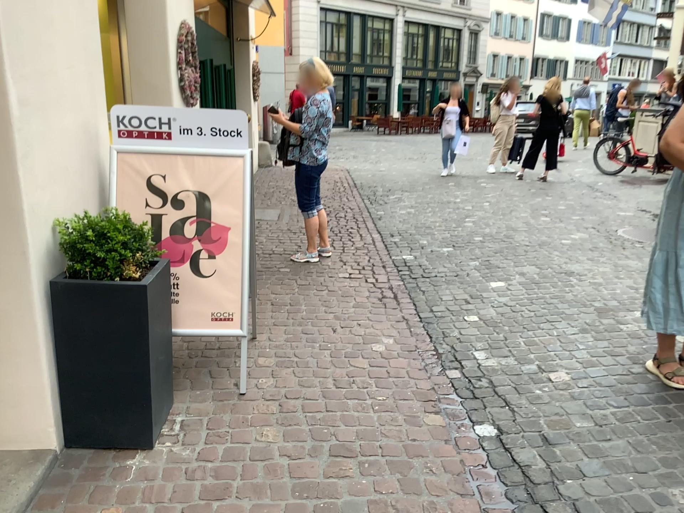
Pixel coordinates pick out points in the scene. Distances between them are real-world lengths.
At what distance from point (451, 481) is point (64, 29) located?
2.34m

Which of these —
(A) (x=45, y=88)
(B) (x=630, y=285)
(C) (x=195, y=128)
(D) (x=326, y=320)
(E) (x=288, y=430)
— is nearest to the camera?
(A) (x=45, y=88)

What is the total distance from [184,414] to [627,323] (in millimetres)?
2731

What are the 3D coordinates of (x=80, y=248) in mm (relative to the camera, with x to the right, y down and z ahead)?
(-961, -31, 2133)

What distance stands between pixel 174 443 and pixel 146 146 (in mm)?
1356

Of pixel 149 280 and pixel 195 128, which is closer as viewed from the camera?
pixel 149 280

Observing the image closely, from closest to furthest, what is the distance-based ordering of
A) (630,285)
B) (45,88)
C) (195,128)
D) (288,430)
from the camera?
(45,88) → (288,430) → (195,128) → (630,285)

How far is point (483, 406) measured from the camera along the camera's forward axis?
2717mm

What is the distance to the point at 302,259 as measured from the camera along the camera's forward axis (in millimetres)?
4945

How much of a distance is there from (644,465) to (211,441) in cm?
175

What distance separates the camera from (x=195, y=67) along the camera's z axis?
458 cm

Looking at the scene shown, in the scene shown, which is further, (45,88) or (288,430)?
(288,430)

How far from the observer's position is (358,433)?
2469 mm

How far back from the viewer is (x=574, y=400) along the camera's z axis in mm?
2723

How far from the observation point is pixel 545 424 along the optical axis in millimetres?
2543

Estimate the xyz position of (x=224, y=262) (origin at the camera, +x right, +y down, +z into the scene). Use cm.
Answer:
(-53, 2, 272)

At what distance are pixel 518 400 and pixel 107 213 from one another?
206 centimetres

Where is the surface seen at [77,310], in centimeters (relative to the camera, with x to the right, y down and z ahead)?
(-97, 20, 213)

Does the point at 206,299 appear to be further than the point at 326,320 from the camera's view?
No

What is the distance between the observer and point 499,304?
3.97m

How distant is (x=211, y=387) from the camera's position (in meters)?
2.78

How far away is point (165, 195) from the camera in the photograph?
107 inches

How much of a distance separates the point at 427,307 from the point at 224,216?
179 centimetres
